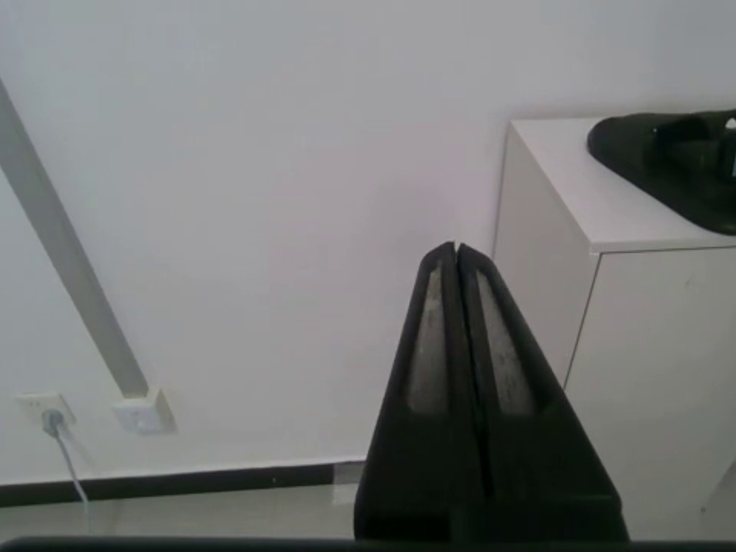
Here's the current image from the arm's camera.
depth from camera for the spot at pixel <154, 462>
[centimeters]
94.1 centimeters

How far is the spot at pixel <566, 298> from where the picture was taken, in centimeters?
41.8 centimeters

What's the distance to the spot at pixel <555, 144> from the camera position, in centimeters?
51.0 centimeters

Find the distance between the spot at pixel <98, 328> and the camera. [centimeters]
73.9 centimeters

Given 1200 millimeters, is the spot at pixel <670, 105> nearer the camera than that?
yep

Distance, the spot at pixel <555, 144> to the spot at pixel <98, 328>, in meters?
0.651 meters

